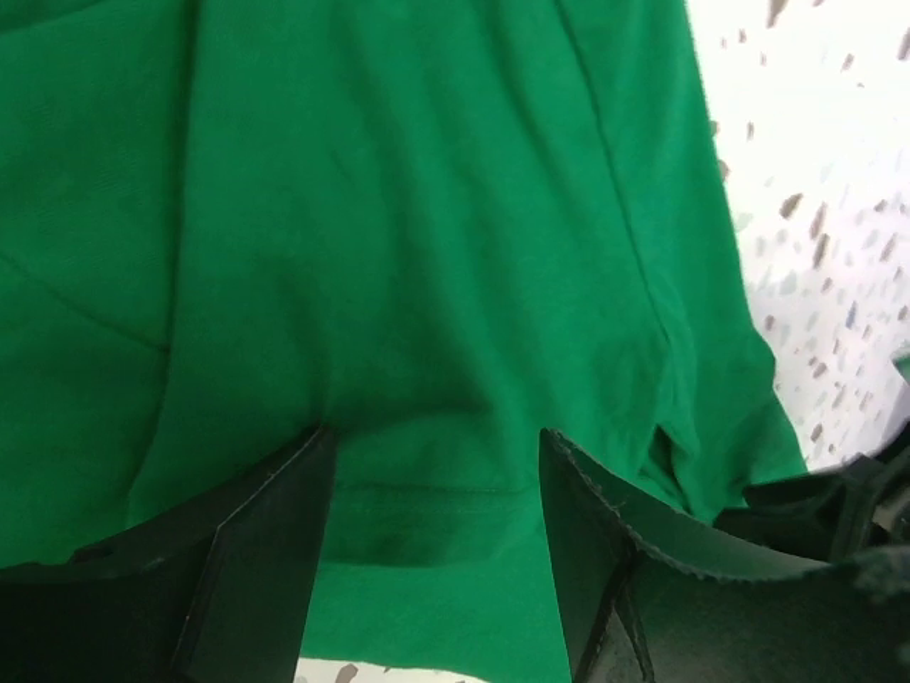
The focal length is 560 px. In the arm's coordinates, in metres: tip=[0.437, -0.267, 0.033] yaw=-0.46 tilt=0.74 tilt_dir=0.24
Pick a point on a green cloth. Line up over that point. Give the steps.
Green cloth: at (421, 226)
Going straight down, the gripper lands at: (412, 421)
Gap right in the image ~ 0.005 m
Gap up in the image ~ 0.054 m
Image right, in the arm's axes = (cos(yaw), sin(yaw)) = (cos(-0.46), sin(-0.46)) = (0.896, -0.444)
Image up, in the arm's axes = (-sin(yaw), cos(yaw)) = (0.444, 0.896)
Move = gap right * image right + gap up * image up = 0.005 * (0.896, -0.444) + 0.054 * (0.444, 0.896) = (0.028, 0.046) m
Target = tip + move = (0.437, -0.267) + (0.028, 0.046) = (0.465, -0.221) m
Distance to move = sqrt(0.028**2 + 0.046**2) = 0.054 m
Lined up before moving (within 0.02 m)? 0.054 >= 0.02, so no
